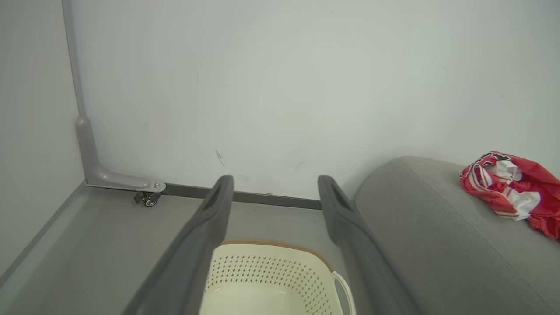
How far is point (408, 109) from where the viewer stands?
622mm

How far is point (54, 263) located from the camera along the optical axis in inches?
16.54

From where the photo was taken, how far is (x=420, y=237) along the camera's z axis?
0.499 metres

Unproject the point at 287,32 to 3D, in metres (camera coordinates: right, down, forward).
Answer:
(0.016, -0.265, 0.470)

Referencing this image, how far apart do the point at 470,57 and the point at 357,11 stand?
35.6 cm

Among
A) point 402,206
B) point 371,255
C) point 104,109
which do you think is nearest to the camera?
point 371,255

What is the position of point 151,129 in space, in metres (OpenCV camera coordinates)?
(-0.330, -0.062, 0.547)

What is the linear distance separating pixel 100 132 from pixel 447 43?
0.900 meters

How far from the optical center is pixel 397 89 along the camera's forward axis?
582mm

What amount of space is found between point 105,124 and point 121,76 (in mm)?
137

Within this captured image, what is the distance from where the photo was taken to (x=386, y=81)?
56.5 centimetres

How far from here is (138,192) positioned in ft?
1.943

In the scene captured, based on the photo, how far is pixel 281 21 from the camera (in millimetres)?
455

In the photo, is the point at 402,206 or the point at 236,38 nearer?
the point at 236,38

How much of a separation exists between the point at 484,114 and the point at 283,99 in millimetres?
652

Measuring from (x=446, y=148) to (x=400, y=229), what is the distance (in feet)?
1.242

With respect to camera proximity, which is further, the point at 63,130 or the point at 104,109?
the point at 104,109

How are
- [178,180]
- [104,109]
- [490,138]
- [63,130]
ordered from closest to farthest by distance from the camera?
1. [63,130]
2. [104,109]
3. [178,180]
4. [490,138]

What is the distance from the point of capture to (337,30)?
480 mm

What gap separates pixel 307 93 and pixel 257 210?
15.80 inches

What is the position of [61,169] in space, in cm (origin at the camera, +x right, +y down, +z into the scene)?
(-46.4, 3.2, 43.7)

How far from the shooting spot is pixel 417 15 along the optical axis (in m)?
0.480

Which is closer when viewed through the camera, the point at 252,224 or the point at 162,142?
the point at 162,142
